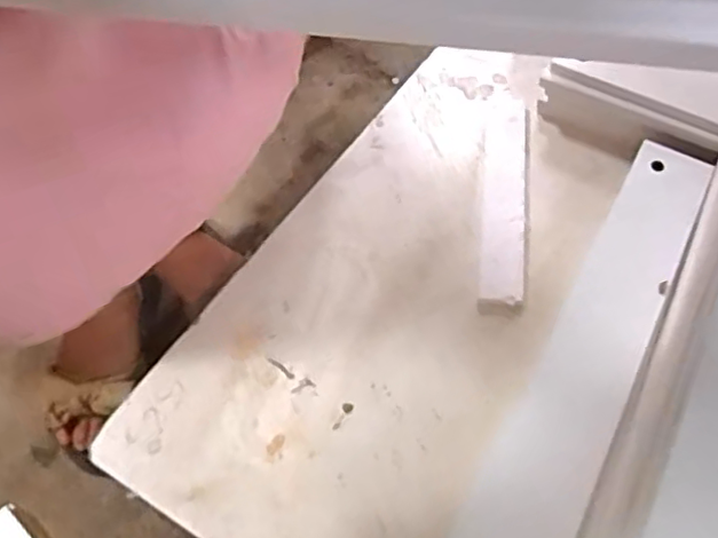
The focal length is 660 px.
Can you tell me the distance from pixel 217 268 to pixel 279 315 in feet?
0.50

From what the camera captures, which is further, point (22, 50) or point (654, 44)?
point (22, 50)

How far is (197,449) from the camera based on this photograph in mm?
652

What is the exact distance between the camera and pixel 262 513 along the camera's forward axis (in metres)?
0.61

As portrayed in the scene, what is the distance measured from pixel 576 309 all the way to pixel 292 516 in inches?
12.55

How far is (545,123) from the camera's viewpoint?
30.60 inches

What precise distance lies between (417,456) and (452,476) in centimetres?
3.9

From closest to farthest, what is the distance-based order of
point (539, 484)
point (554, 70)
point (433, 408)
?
1. point (539, 484)
2. point (433, 408)
3. point (554, 70)

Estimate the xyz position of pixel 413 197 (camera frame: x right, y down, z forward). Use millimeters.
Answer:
(65, -83, 752)

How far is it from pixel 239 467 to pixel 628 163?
0.50 meters

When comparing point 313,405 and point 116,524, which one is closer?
point 313,405

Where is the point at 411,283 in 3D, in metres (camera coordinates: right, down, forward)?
(0.059, 0.014, 0.703)

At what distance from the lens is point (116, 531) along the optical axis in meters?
0.75

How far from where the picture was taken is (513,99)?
31.58 inches

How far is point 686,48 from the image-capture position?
24.1 centimetres

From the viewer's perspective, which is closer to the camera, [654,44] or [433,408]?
[654,44]

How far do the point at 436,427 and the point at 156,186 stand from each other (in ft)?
1.05

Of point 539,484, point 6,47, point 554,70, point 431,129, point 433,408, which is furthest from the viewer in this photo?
point 431,129

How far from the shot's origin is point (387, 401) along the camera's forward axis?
645 mm

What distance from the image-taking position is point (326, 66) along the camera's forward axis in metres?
1.05

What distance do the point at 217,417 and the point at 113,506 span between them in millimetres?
184

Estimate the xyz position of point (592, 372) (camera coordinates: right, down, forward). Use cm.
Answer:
(21.8, 9.7, 59.2)

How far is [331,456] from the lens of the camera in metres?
0.63
